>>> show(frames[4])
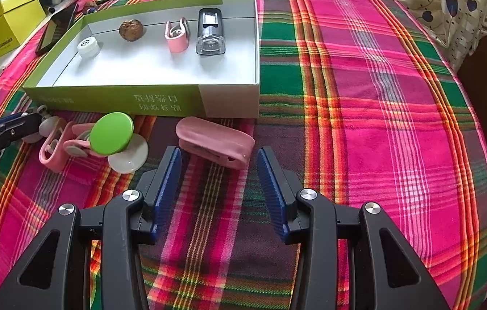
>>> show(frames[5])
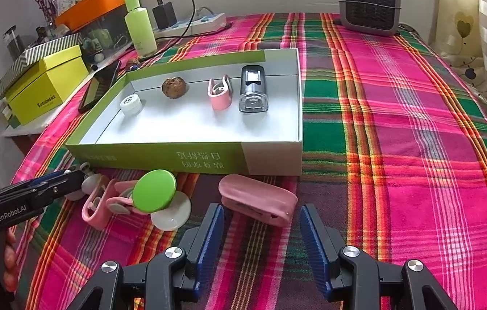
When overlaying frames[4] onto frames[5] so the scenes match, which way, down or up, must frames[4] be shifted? Down
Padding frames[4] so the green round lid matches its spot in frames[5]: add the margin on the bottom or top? Top
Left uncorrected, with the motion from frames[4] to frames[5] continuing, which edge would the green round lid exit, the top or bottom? Bottom
